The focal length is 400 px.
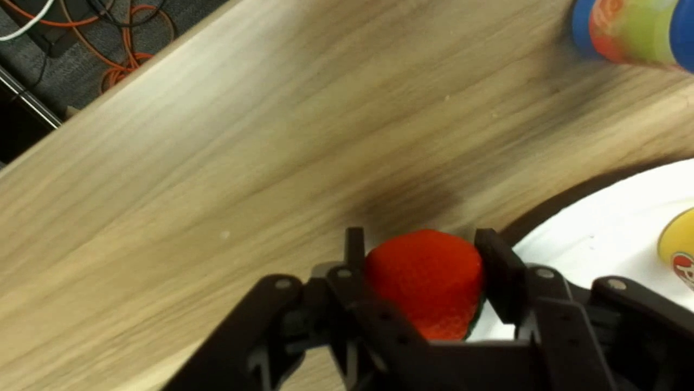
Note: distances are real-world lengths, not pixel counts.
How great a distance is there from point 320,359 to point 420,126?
0.138 metres

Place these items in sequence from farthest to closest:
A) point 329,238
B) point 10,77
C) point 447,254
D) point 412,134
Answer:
1. point 10,77
2. point 329,238
3. point 412,134
4. point 447,254

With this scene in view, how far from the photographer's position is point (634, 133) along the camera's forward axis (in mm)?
168

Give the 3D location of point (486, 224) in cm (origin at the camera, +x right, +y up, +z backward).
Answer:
(6.4, -1.2, -18.6)

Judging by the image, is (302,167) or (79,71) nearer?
(302,167)

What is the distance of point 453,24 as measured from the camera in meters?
0.149

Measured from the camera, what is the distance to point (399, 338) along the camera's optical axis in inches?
3.50

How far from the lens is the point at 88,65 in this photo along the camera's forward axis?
3.836 feet

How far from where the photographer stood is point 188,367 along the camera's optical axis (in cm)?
8.6

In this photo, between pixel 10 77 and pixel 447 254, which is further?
pixel 10 77

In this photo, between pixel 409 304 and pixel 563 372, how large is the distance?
0.063m

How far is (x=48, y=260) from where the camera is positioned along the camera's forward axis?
18.8cm

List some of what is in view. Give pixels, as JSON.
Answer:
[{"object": "white plate", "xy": [608, 233]}]

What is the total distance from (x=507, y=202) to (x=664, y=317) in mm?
85

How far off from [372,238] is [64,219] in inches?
5.51

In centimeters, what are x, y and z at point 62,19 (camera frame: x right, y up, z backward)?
(-80.2, 49.9, -111.3)

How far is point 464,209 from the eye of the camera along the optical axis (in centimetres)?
18.2

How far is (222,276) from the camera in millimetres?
194
